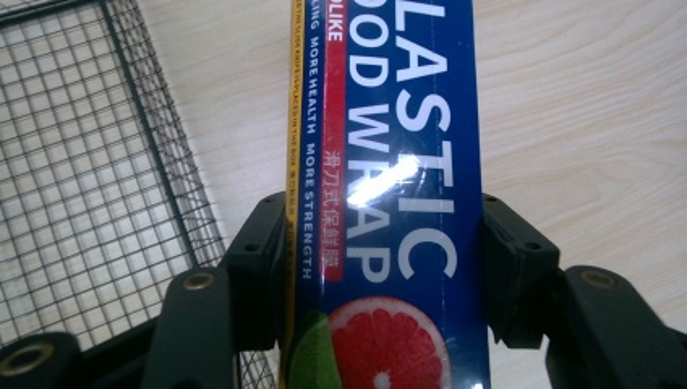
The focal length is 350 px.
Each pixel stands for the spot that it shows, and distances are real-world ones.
The distance of the spot at pixel 65,42 from the spot at pixel 46,295 is about 17.8 centimetres.
The depth of the spot at pixel 344,222 is 7.9 centimetres.
By my estimate, the spot at pixel 68,303 is 23.7 centimetres from the camera.
The image puts the spot at pixel 569,192 at a depth of 27.9 centimetres.
Relative to the camera, the spot at pixel 245,31 sits at a depth of 26.2 centimetres.
